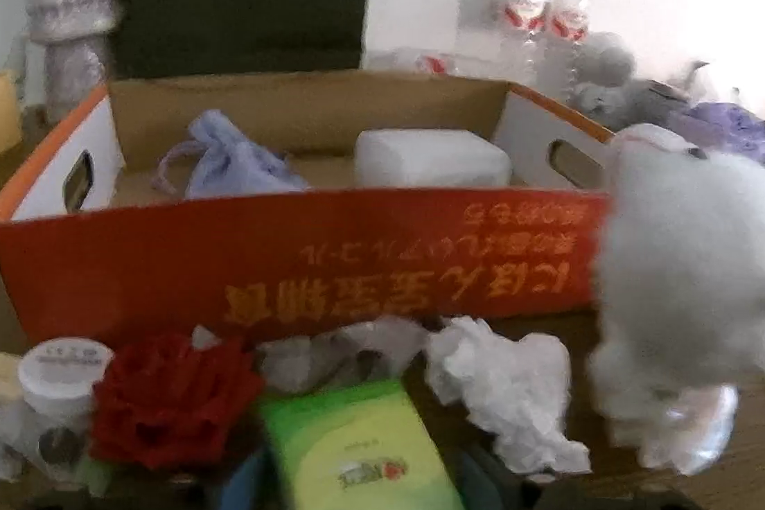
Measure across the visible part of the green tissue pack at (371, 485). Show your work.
Actual size ≈ 4.5 cm
Edge pixels: (285, 505), (445, 469)
Apparent size = sqrt((445 - 285)^2 + (505 - 469)^2) = 164 px
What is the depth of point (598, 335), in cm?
24.2
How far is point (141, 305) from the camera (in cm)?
18.6
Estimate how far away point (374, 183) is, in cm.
31.6
